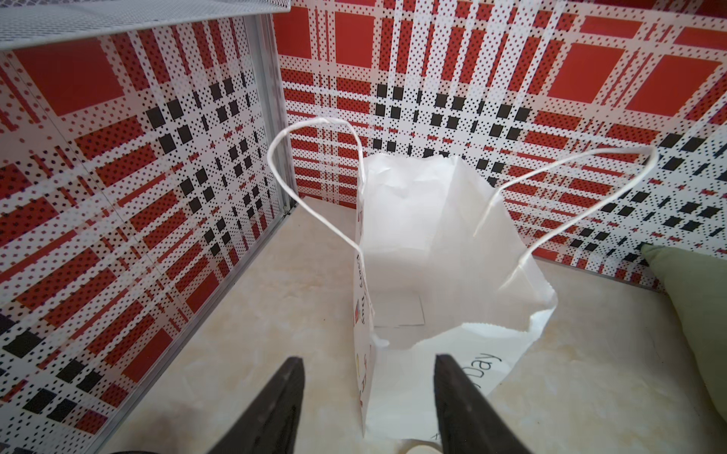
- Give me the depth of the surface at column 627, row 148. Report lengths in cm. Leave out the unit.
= 42.0
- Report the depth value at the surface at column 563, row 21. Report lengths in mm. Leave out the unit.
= 351
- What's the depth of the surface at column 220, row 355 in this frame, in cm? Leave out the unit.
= 38.5
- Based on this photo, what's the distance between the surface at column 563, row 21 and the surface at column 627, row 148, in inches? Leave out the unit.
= 8.9
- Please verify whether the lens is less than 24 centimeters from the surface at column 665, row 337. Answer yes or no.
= No
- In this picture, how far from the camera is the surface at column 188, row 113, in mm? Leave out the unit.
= 370
